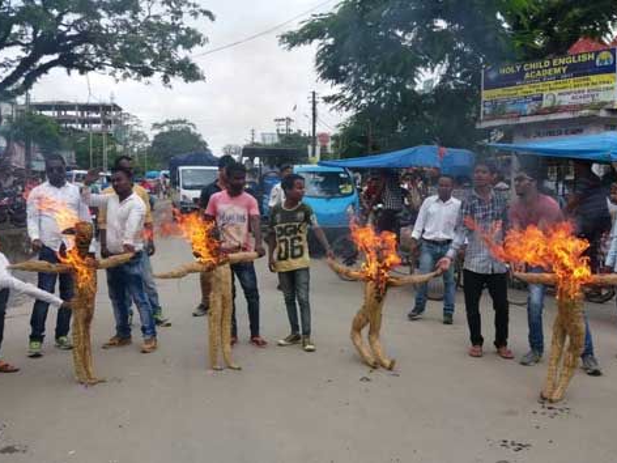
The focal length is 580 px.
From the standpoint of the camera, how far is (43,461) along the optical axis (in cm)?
360

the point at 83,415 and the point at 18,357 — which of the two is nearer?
the point at 83,415

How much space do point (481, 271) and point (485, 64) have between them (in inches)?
402

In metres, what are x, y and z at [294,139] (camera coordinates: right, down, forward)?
(-1.38, -9.40, 59.67)

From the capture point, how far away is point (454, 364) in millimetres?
5476

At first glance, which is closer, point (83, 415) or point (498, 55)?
point (83, 415)

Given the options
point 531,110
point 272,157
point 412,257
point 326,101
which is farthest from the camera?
point 272,157

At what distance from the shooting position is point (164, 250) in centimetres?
1403

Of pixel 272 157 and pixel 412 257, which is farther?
pixel 272 157

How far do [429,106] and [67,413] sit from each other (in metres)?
12.5

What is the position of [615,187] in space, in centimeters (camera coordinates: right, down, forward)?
(301, -43, 562)

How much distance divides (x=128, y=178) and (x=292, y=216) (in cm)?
168

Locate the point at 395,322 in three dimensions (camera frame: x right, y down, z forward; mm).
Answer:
(1083, 1130, 7231)

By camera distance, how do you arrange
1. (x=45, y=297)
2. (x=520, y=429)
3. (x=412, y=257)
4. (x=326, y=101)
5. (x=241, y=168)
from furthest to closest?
1. (x=326, y=101)
2. (x=412, y=257)
3. (x=241, y=168)
4. (x=45, y=297)
5. (x=520, y=429)

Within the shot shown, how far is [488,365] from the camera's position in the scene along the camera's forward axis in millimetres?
5424

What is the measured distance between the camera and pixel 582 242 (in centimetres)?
481

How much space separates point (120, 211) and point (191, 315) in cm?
217

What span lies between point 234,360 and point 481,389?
7.56 feet

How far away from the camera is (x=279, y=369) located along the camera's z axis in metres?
5.35

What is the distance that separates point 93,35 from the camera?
16.8 m

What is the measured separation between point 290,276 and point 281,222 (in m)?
0.56

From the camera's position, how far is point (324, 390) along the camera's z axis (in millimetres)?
4780

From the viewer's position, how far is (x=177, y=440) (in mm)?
3862
